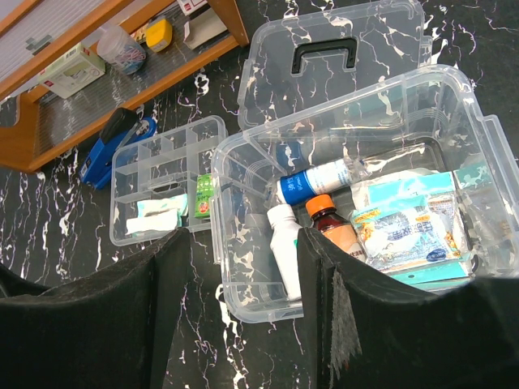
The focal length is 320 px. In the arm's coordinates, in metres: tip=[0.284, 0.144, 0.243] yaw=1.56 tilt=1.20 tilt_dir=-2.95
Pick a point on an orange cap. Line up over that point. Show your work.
Orange cap: pixel (323, 202)
Spot straight below the gripper: (345, 262)
Offset right in the image ~ -0.011 m
Offset up in the image ~ 0.061 m
Image right, in the arm's axes = (cos(yaw), sin(yaw)) = (cos(1.56), sin(1.56)) = (0.011, 1.000)
Image up, in the arm's axes = (-sin(yaw), cos(yaw)) = (-1.000, 0.011)
Move = offset right * image right + offset up * image up = -0.011 * (0.011, 1.000) + 0.061 * (-1.000, 0.011) = (-0.061, -0.010) m
New position = tip + move = (0.284, 0.144) + (-0.061, -0.010) = (0.223, 0.134) m
Distance to move = sqrt((-0.061)**2 + (-0.010)**2) = 0.062 m
Lined up to begin with (within 0.02 m)? 0.062 >= 0.02, so no
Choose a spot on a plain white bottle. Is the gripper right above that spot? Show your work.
Plain white bottle: pixel (284, 243)
Spot straight below the gripper: (345, 262)
Offset right in the image ~ -0.052 m
Offset up in the image ~ 0.018 m
Image right, in the arm's axes = (cos(yaw), sin(yaw)) = (cos(1.56), sin(1.56)) = (0.011, 1.000)
Image up, in the arm's axes = (-sin(yaw), cos(yaw)) = (-1.000, 0.011)
Move = offset right * image right + offset up * image up = -0.052 * (0.011, 1.000) + 0.018 * (-1.000, 0.011) = (-0.019, -0.052) m
New position = tip + move = (0.284, 0.144) + (-0.019, -0.052) = (0.265, 0.092) m
Distance to move = sqrt((-0.019)**2 + (-0.052)**2) = 0.055 m
Lined up (within 0.02 m)? 0.055 >= 0.02, so no
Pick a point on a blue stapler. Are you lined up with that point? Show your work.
Blue stapler: pixel (123, 130)
Spot straight below the gripper: (345, 262)
Offset right in the image ~ -0.304 m
Offset up in the image ~ 0.205 m
Image right, in the arm's axes = (cos(yaw), sin(yaw)) = (cos(1.56), sin(1.56)) = (0.011, 1.000)
Image up, in the arm's axes = (-sin(yaw), cos(yaw)) = (-1.000, 0.011)
Move = offset right * image right + offset up * image up = -0.304 * (0.011, 1.000) + 0.205 * (-1.000, 0.011) = (-0.208, -0.302) m
New position = tip + move = (0.284, 0.144) + (-0.208, -0.302) = (0.076, -0.158) m
Distance to move = sqrt((-0.208)**2 + (-0.302)**2) = 0.367 m
Lined up (within 0.02 m)? 0.367 >= 0.02, so no
